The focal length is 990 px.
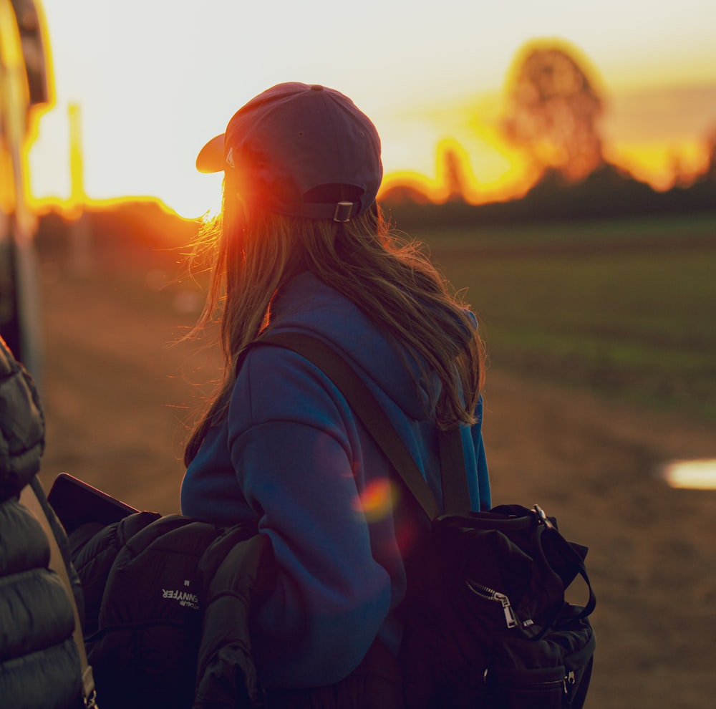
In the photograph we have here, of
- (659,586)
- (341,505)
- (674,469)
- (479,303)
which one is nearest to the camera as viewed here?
(341,505)

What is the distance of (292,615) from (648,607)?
144 inches

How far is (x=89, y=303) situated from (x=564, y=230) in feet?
79.5

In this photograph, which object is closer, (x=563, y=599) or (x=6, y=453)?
(x=6, y=453)

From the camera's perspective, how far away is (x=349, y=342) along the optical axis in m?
1.56

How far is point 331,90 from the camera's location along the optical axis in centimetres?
174

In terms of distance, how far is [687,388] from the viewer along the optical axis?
1132 cm

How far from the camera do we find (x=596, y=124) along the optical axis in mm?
75250

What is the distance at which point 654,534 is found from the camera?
19.4 feet

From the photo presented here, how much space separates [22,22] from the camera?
22.4 ft

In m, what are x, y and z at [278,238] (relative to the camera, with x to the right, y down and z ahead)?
(-0.14, -0.20, 1.71)

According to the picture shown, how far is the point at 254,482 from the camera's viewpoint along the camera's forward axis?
1458 mm

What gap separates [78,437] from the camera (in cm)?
956

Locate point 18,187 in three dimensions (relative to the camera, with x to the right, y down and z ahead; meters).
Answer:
(-3.06, -1.50, 8.91)

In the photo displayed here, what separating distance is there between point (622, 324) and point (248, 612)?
17.7 m

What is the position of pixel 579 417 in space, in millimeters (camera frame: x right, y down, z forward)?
(2221, 628, 9898)

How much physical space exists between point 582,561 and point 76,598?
82 cm

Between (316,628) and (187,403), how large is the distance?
8.72 m

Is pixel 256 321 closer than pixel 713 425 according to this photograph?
Yes

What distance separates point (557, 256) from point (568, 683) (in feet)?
113

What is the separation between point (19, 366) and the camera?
1.20 metres

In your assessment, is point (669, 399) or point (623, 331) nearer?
point (669, 399)

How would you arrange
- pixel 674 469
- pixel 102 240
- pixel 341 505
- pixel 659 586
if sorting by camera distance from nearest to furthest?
pixel 341 505
pixel 659 586
pixel 674 469
pixel 102 240
